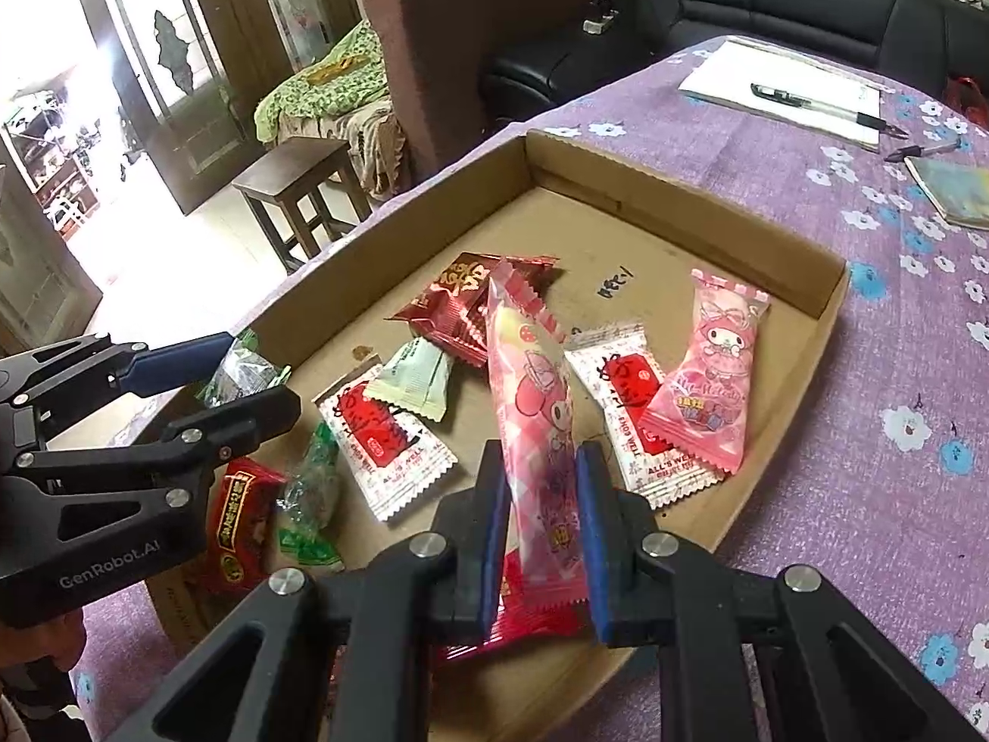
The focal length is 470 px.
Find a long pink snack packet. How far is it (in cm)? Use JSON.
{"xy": [528, 378], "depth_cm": 11.7}
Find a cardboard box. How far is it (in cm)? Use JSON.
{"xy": [544, 193], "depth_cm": 28.8}
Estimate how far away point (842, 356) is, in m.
0.185
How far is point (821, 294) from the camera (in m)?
0.190
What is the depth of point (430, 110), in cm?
115.9
